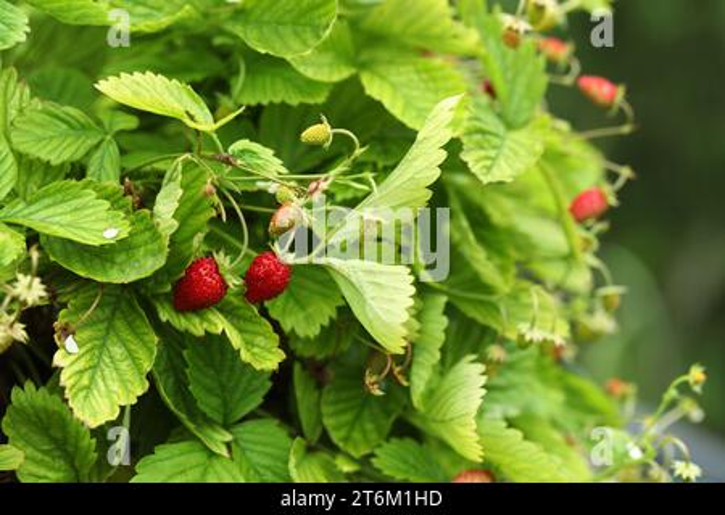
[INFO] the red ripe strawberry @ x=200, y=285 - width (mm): 16
